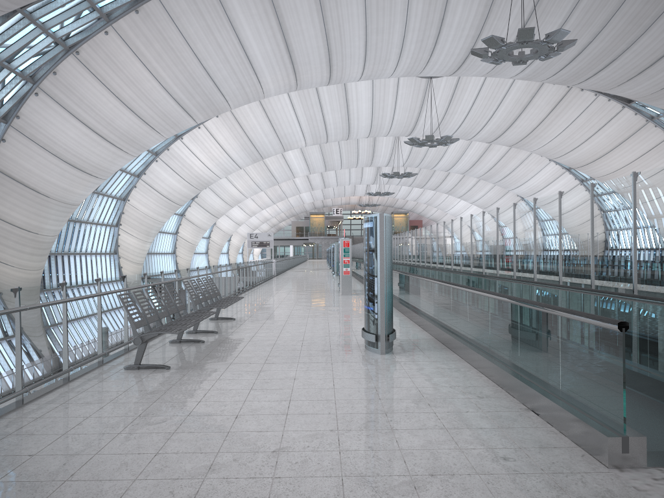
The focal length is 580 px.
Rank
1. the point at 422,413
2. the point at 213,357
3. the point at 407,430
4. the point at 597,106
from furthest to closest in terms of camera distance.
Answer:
the point at 597,106 → the point at 213,357 → the point at 422,413 → the point at 407,430

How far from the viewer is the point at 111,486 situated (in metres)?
3.38

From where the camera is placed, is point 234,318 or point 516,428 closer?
point 516,428

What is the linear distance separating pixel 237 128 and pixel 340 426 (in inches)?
1663

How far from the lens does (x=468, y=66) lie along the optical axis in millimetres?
32827

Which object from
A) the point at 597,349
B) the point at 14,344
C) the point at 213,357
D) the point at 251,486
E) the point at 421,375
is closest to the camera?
the point at 251,486

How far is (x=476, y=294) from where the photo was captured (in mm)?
7023

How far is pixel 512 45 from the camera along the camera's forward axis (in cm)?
2204

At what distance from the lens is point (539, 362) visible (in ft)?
16.4

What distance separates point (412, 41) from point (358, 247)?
26.6 meters

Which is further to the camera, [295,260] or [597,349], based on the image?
[295,260]

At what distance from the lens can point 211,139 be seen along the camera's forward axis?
147 ft

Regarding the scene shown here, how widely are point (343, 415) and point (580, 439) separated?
1814 millimetres

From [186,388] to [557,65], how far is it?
104 ft

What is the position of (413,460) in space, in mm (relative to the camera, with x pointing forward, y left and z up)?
(3746, -530, -1379)

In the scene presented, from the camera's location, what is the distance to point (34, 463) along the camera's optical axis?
3.76 meters

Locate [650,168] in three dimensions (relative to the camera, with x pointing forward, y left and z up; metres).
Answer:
(47.18, -26.15, 6.57)

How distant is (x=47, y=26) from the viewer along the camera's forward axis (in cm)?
2253

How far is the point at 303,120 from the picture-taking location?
45.8 meters

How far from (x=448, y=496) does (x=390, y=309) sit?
4.66 metres

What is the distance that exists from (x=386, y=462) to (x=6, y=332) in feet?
11.9

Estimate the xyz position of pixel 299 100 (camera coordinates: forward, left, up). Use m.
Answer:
(43.59, 2.43, 11.28)
